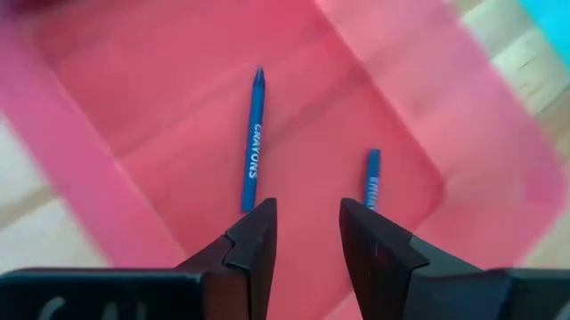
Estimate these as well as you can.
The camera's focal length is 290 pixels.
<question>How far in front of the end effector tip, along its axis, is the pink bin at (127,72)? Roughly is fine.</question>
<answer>about 0.08 metres</answer>
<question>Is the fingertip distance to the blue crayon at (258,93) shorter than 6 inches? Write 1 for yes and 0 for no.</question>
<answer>1</answer>
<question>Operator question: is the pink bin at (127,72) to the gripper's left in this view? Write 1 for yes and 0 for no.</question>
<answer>1</answer>
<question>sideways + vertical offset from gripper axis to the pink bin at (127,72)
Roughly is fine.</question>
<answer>left: 0.10 metres, then up: 0.05 metres</answer>
